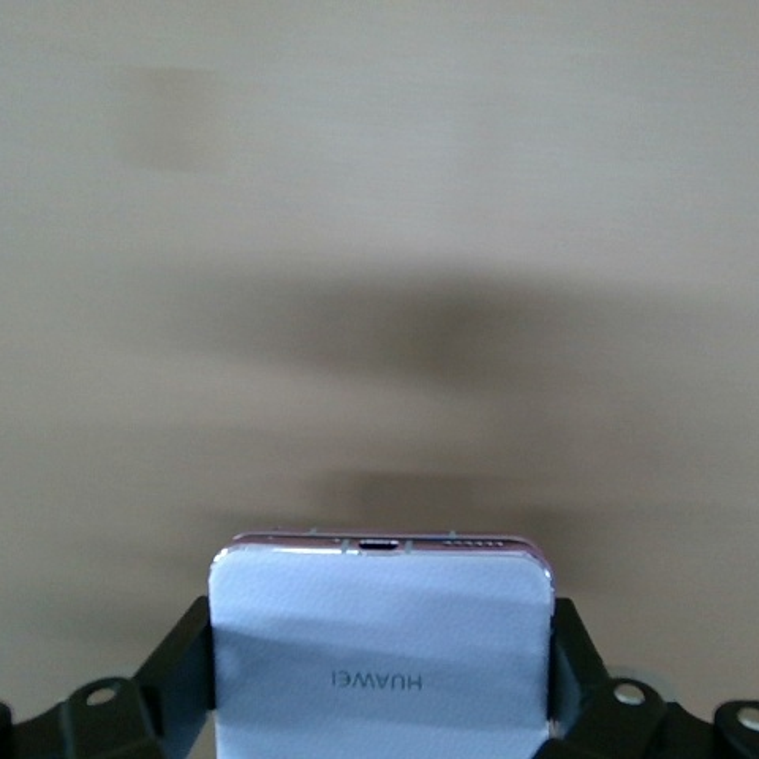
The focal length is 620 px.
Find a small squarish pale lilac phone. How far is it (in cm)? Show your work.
Pixel: (362, 647)
Endpoints: (214, 645), (547, 645)
Span in pixels = 547 - 214 = 333 px
Real span ≈ 7.1 cm
Distance = focal length · real span / span in pixels = 620 · 7.1 / 333 = 13.2 cm
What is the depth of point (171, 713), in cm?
11.9
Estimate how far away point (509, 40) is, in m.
0.178
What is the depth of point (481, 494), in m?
0.213
